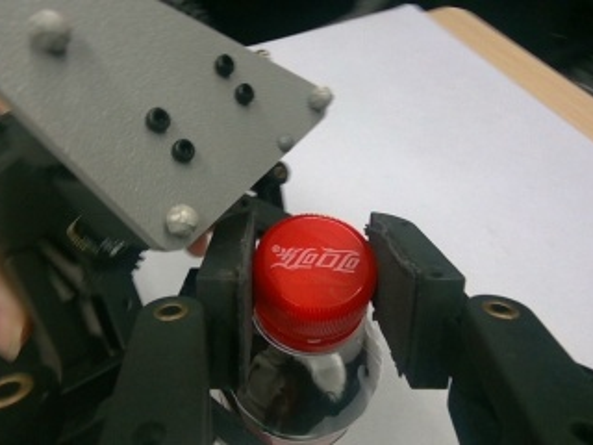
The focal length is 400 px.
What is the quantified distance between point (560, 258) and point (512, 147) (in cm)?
13.0

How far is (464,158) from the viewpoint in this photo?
1.335ft

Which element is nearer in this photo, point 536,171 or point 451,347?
point 451,347

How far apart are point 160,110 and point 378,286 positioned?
77 mm

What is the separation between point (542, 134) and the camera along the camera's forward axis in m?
0.434

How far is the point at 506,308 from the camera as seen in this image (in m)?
0.087

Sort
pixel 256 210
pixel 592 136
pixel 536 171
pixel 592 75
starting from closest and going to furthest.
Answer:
pixel 256 210 → pixel 536 171 → pixel 592 136 → pixel 592 75

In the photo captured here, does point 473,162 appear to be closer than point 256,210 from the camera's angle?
No

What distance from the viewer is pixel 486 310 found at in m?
0.085

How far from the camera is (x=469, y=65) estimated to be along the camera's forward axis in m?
0.496

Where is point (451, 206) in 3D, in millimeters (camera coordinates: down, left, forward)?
(-14, -139, 371)

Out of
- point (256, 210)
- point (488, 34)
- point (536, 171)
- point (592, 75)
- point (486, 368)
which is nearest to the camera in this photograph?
point (486, 368)

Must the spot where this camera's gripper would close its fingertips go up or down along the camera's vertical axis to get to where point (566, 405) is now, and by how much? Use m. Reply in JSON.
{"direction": "down", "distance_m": 0.020}

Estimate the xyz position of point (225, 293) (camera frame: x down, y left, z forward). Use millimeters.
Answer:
(16, 16, 88)

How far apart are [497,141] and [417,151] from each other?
88 mm

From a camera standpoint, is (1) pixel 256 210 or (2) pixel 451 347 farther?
(1) pixel 256 210

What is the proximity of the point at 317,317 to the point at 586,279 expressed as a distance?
329 millimetres

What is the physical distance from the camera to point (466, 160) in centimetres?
40.5

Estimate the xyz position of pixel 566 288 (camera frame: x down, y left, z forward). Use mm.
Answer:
(53, -215, 330)

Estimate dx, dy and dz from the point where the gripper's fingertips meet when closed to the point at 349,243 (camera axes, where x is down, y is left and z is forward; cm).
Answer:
(0.0, -1.1, 0.1)

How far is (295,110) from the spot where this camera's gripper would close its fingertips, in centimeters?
4.4

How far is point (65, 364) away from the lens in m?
0.086

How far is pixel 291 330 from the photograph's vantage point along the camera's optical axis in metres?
0.109

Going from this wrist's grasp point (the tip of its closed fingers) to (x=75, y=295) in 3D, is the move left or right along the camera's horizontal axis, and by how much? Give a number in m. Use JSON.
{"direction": "left", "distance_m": 0.055}

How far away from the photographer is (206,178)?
0.067 meters

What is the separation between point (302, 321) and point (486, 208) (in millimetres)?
321
